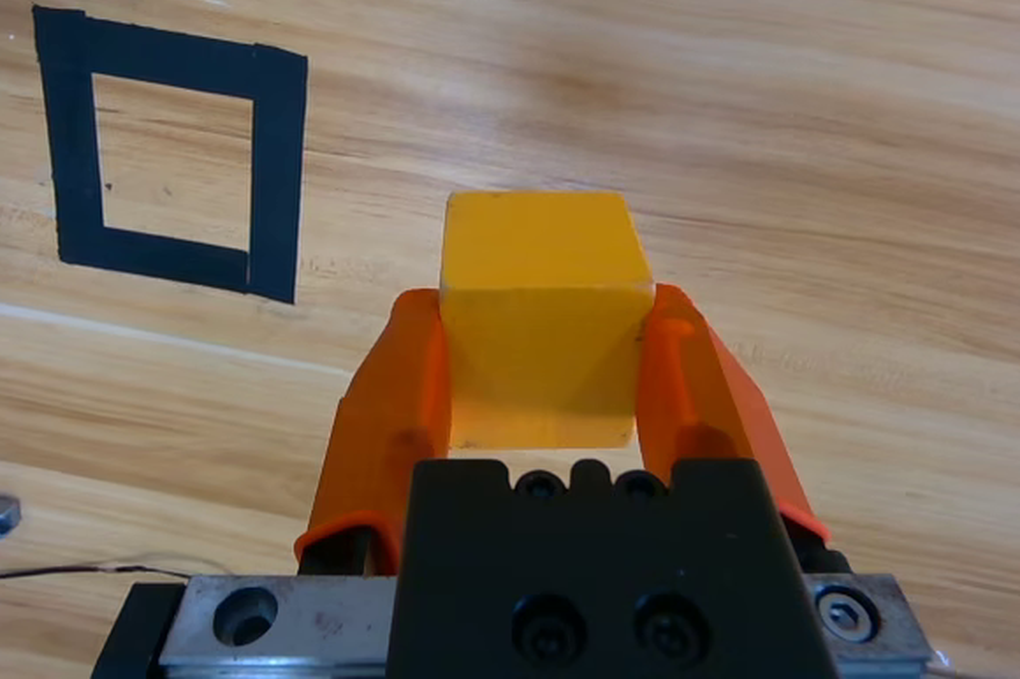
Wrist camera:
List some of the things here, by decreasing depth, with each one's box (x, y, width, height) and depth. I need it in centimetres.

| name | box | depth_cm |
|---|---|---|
| black tape square | [33, 7, 275, 296] | 25.2 |
| gray metal object | [160, 575, 772, 104] | 7.6 |

